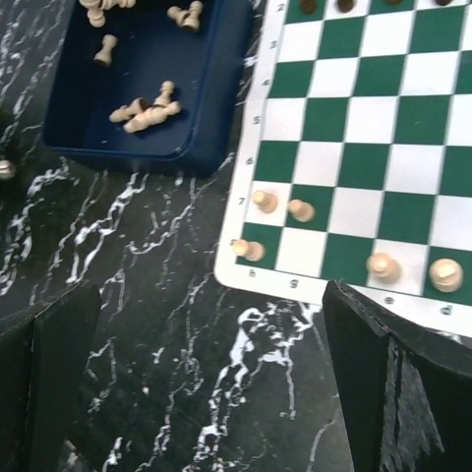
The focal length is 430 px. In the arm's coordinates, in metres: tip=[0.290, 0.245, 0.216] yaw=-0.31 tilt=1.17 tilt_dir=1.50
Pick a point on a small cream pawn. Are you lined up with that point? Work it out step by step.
Small cream pawn: at (249, 250)
Where the gripper would land, going straight down: (345, 316)
Offset right in the image ≈ -0.066 m
Offset up in the image ≈ 0.053 m
Image right, in the arm's axes = (cos(yaw), sin(yaw)) = (cos(-0.31), sin(-0.31)) = (0.952, -0.305)
Image up, in the arm's axes = (-sin(yaw), cos(yaw)) = (0.305, 0.952)
Move = offset right × image right + offset up × image up = -0.066 × (0.952, -0.305) + 0.053 × (0.305, 0.952) = (-0.047, 0.071) m
Target = tip + move = (0.290, 0.245) + (-0.047, 0.071) = (0.243, 0.316) m
Distance to move = √((-0.047)² + 0.071²) = 0.085 m
Lined up (within 0.02 m)? 0.085 ≥ 0.02, so no
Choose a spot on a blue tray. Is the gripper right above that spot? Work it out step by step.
Blue tray: at (161, 53)
Where the gripper would land, going straight down: (345, 316)
Offset right in the image ≈ -0.169 m
Offset up in the image ≈ 0.276 m
Image right, in the arm's axes = (cos(yaw), sin(yaw)) = (cos(-0.31), sin(-0.31)) = (0.952, -0.305)
Image up, in the arm's axes = (-sin(yaw), cos(yaw)) = (0.305, 0.952)
Move = offset right × image right + offset up × image up = -0.169 × (0.952, -0.305) + 0.276 × (0.305, 0.952) = (-0.077, 0.314) m
Target = tip + move = (0.290, 0.245) + (-0.077, 0.314) = (0.213, 0.559) m
Distance to move = √((-0.077)² + 0.314²) = 0.323 m
Lined up (within 0.02 m)? 0.323 ≥ 0.02, so no
